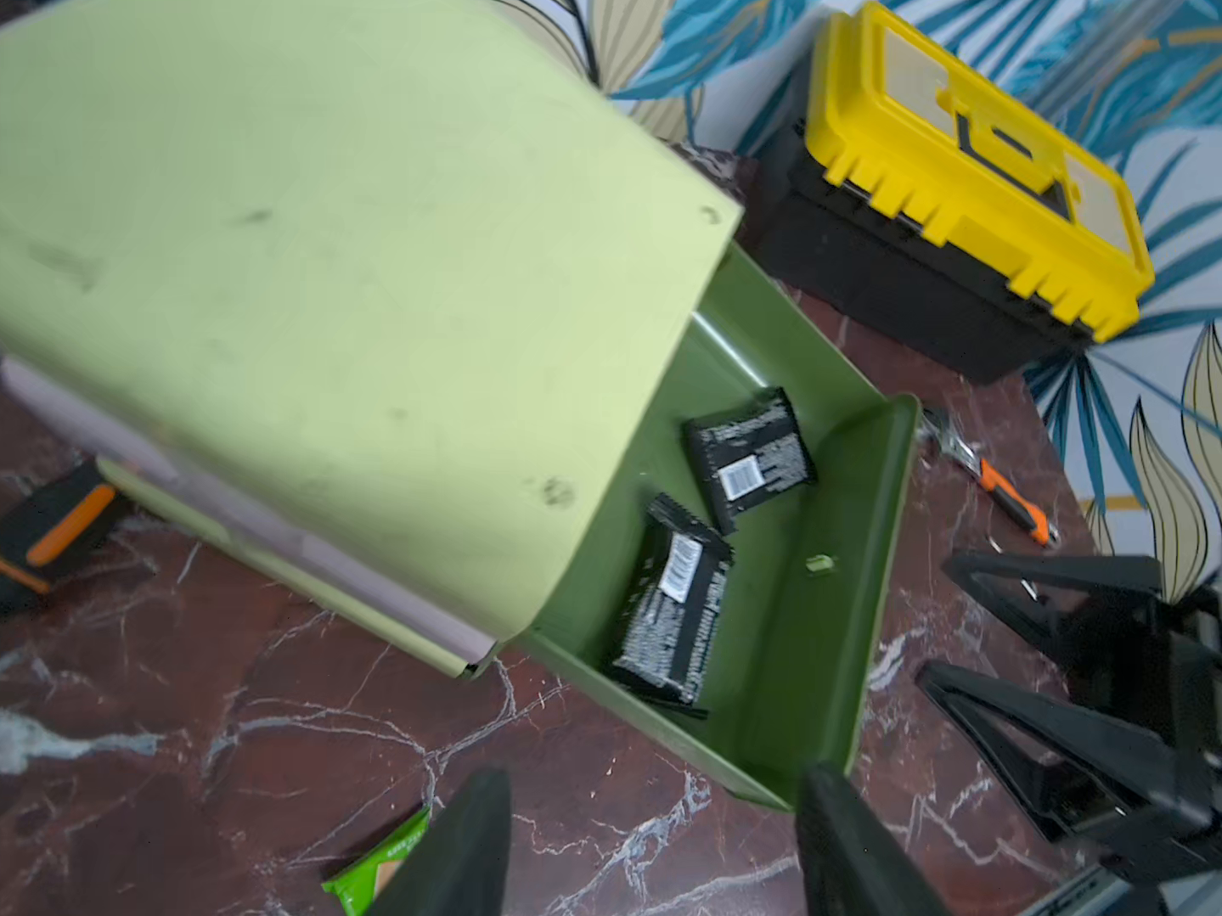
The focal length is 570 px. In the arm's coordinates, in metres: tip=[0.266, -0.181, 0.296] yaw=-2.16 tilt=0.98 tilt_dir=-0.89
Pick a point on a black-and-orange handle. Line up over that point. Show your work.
Black-and-orange handle: pixel (26, 539)
Spot straight below the gripper: (559, 778)
Gap right in the picture ~ -0.207 m
Gap up in the picture ~ 0.090 m
Picture right, in the arm's axes = (cos(yaw), sin(yaw)) = (cos(-2.16), sin(-2.16)) = (-0.556, -0.831)
Picture up, in the arm's axes = (-sin(yaw), cos(yaw)) = (0.831, -0.556)
Move = gap right * picture right + gap up * picture up = -0.207 * (-0.556, -0.831) + 0.090 * (0.831, -0.556) = (0.190, 0.122) m
New position = tip + move = (0.266, -0.181) + (0.190, 0.122) = (0.456, -0.059) m
Distance to move = sqrt(0.190**2 + 0.122**2) = 0.226 m
Lined up before the move (within 0.02 m)? 0.226 >= 0.02, so no
